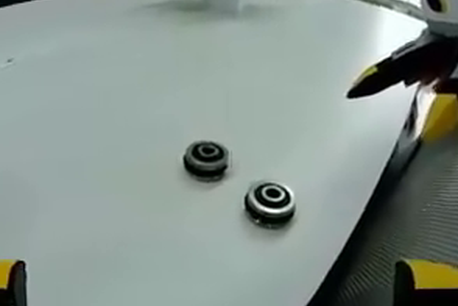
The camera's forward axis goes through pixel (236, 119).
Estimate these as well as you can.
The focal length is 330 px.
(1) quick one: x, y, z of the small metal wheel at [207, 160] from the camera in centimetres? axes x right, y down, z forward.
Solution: (-1.5, 4.1, 30.6)
